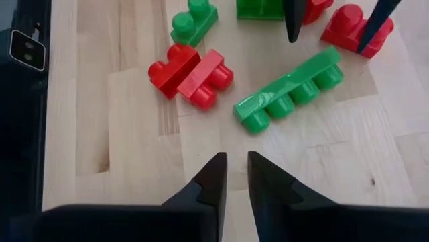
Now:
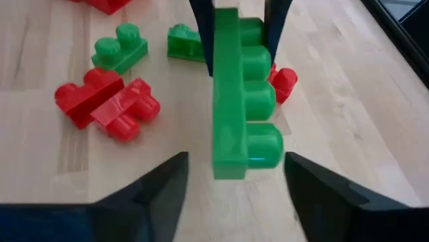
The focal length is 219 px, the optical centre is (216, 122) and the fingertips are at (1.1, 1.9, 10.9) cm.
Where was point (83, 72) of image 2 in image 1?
[166, 48]
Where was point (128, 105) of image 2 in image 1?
[205, 77]
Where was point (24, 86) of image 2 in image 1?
[126, 66]
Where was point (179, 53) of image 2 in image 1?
[249, 13]
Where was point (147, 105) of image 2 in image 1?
[222, 75]
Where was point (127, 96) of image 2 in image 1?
[204, 69]
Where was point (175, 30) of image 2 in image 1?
out of view
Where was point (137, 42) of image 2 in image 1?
[207, 11]
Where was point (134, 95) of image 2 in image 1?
[209, 67]
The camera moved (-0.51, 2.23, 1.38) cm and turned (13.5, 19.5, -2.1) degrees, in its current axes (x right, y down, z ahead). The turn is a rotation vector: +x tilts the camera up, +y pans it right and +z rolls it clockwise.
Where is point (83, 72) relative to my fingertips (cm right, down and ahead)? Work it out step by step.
Same point in image 1: (166, 48)
Lens distortion: small
Corrected for the turn = (166, 48) rotated by (-13.5, -19.5, 2.1) degrees = (85, 93)
Disparity in y = 93 - 72 = 21 px
Pixels from centre = 93 - 122 = -29 px
Depth = (focal length * move down - pixels from centre * move ahead) / disparity = (219 * 2.23 - (-29) * 1.38) / 21 = (488.37 - (-40.02)) / 21 = 528.39 / 21 = 25.2 cm
Right of the camera ~ -15.5 cm
Down from the camera ~ -5.8 cm
Offset = (right, down, depth) - fingertips = (-15.5, -5.8, 25.2) - (1.1, 1.9, 10.9) = (-16.6, -7.7, 14.3) cm
Would the fingertips close on that exact spot? no
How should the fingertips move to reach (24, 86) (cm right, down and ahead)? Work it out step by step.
Same point in image 1: (126, 66)
Lens distortion: small
Corrected for the turn = (126, 66) rotated by (-13.5, -19.5, 2.1) degrees = (28, 107)
Disparity in y = 107 - 86 = 21 px
Pixels from centre = 107 - 122 = -15 px
Depth = (focal length * move down - pixels from centre * move ahead) / disparity = (219 * 2.23 - (-15) * 1.38) / 21 = (488.37 - (-20.7)) / 21 = 509.07 / 21 = 24.2 cm
Right of the camera ~ -21.5 cm
Down from the camera ~ -4.1 cm
Offset = (right, down, depth) - fingertips = (-21.5, -4.1, 24.2) - (1.1, 1.9, 10.9) = (-22.6, -6.0, 13.3) cm
Would the fingertips close on that exact spot? no
